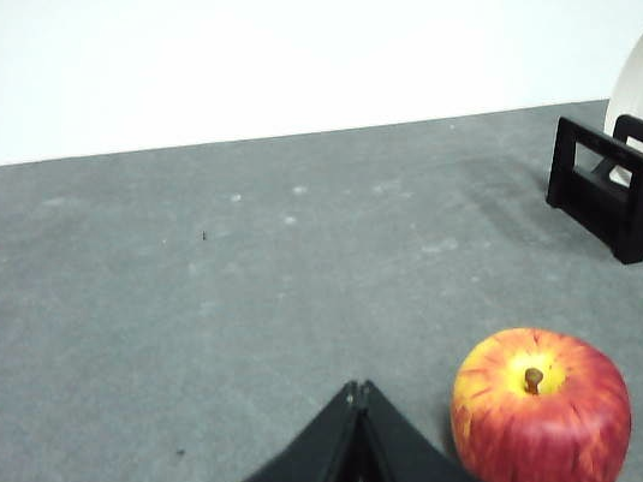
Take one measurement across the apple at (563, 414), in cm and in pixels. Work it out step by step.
Physical size ≈ 6.9 cm
Opposite edges: (451, 414), (631, 414)
Apparent size = 631 - 451 = 180 px
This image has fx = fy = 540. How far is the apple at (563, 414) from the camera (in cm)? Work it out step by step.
Distance = focal length · physical size / apparent size = 540 · 6.9 / 180 = 20.7 cm
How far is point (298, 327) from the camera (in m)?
0.355
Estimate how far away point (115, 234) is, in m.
0.481
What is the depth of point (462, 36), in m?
0.690
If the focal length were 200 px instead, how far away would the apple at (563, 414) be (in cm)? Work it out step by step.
Distance = focal length · physical size / apparent size = 200 · 6.9 / 180 = 7.7 cm
